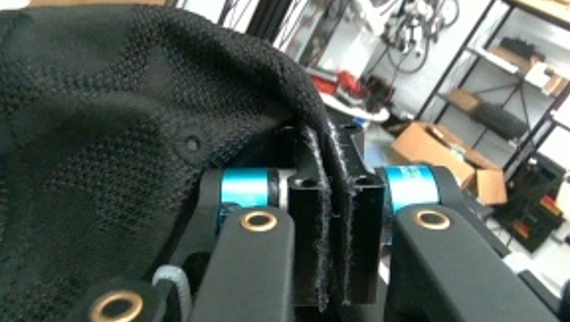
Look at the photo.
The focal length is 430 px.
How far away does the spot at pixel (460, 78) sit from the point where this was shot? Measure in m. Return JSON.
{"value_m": 3.24}
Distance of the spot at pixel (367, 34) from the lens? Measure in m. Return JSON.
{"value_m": 2.94}
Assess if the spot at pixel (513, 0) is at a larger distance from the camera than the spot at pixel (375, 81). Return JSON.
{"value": false}
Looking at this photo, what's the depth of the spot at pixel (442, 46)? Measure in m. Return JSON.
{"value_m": 3.23}
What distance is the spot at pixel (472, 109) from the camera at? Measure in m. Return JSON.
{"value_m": 3.02}
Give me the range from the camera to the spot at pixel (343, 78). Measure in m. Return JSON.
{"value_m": 3.03}
